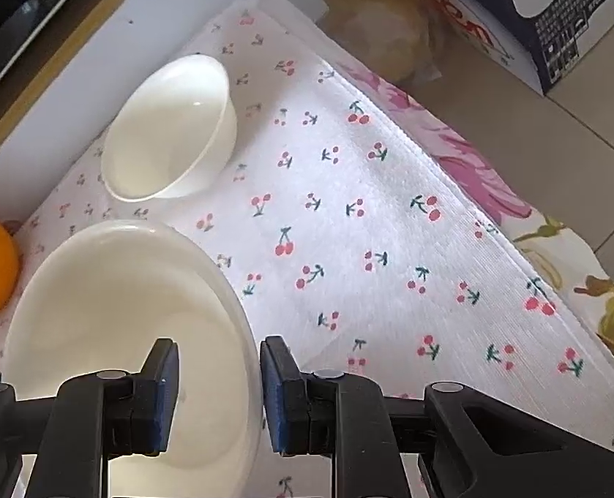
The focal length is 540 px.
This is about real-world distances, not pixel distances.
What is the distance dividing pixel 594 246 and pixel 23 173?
579mm

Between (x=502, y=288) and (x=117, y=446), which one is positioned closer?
(x=117, y=446)

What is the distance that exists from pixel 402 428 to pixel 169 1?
445 millimetres

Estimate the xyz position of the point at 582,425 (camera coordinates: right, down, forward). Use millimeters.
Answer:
(118, 74, 201)

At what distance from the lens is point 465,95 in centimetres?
65.8

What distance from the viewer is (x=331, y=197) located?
31.0 centimetres

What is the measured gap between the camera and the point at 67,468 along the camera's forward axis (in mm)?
62

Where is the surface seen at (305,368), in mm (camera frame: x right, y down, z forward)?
(0, 62, 278)

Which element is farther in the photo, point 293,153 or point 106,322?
point 293,153

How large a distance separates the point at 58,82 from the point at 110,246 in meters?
0.347

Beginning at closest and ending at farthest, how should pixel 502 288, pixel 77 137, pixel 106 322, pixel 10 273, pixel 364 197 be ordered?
pixel 106 322 < pixel 502 288 < pixel 364 197 < pixel 10 273 < pixel 77 137

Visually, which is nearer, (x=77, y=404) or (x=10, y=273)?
(x=77, y=404)

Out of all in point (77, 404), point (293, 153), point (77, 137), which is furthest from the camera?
point (77, 137)

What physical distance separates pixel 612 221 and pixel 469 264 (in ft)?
1.186

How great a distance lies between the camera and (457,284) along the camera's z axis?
0.252 m

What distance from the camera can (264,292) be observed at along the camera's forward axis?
0.312m

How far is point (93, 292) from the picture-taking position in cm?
16.7

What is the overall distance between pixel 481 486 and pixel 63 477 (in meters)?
0.053

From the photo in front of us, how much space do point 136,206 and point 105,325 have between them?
0.812 feet

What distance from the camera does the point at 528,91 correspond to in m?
0.611

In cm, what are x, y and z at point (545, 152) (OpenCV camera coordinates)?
(27.6, -10.5, 57.9)

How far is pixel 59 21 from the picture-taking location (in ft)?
1.403

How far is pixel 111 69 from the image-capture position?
44.8 cm
